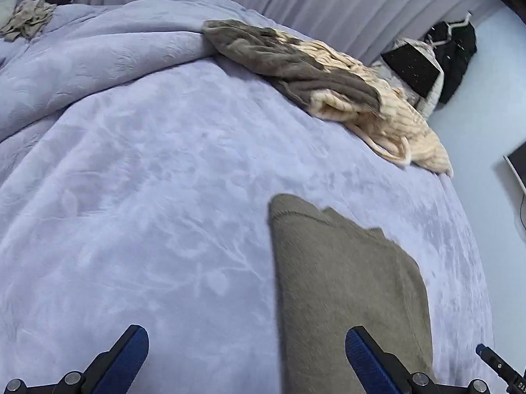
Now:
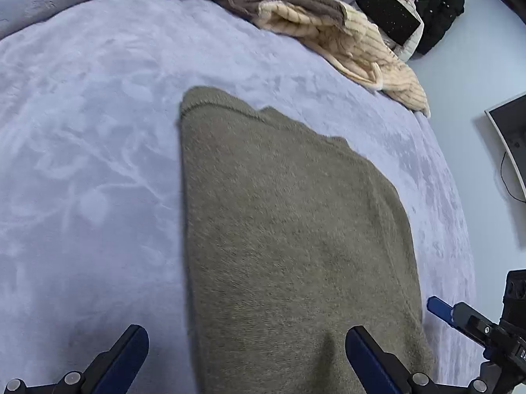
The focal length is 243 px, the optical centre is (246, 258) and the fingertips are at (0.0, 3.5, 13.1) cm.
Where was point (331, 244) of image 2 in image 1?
[370, 313]
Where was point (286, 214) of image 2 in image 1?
[344, 295]
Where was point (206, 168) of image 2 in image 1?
[298, 265]
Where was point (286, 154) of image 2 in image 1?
[342, 249]
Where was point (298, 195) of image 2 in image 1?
[350, 280]
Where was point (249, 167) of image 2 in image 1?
[322, 263]
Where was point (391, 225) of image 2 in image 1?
[412, 293]
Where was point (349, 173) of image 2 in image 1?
[383, 258]
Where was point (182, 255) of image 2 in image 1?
[276, 319]
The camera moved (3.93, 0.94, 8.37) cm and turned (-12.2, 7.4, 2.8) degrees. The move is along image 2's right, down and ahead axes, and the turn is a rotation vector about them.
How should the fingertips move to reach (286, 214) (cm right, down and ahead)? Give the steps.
Match in image 1: (344, 295)
Lens distortion: too large to triangulate
Estimated depth ~ 14.1 cm
Right of the camera = (x - centre x) * depth / focal length = (286 - 246) * 14.1 / 243 = 2.3 cm
Down from the camera = (y - centre y) * depth / focal length = (214 - 258) * 14.1 / 243 = -2.6 cm
From the fingertips = (right, down, depth) - fingertips = (2.3, -2.6, 14.1) - (0.0, 3.5, 13.1) = (2.3, -6.1, 1.0) cm
Is that point where the fingertips would close? no
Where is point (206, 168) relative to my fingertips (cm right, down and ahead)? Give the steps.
Match in image 1: (298, 265)
Lens distortion: too large to triangulate
Estimated depth ~ 13.4 cm
Right of the camera ~ -2.3 cm
Down from the camera ~ -5.3 cm
From the fingertips = (right, down, depth) - fingertips = (-2.3, -5.3, 13.4) - (0.0, 3.5, 13.1) = (-2.3, -8.8, 0.3) cm
Is that point where the fingertips would close? no
